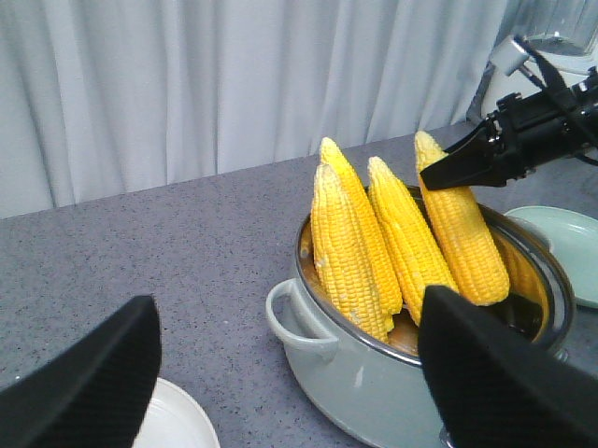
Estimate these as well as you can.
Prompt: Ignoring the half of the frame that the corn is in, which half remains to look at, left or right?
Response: left

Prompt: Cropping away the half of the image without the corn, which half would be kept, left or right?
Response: right

